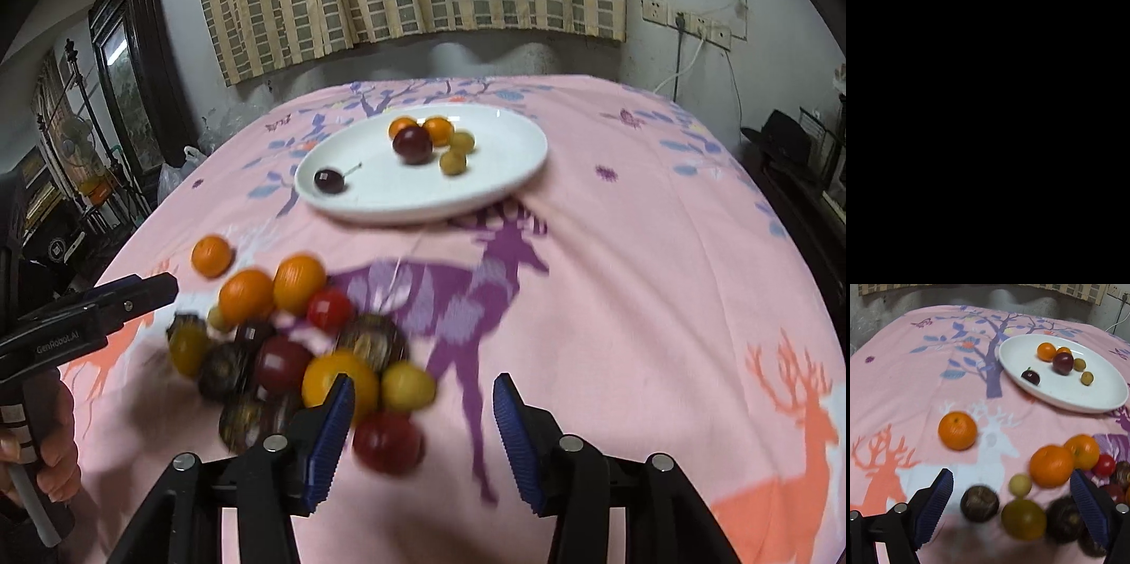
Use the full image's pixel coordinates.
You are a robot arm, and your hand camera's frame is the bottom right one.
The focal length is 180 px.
Is it the pink tablecloth near (889, 395) or the white plate near (1103, 395) that's farther from the camera?
=> The white plate
Compute the depth of the dark round fruit near (979, 503) in camera coordinates. A rough figure will do.
=> Approx. 15 cm
Before the grasp: does the lone orange near (957, 431) fit within a 6 cm grip aperture?
=> Yes
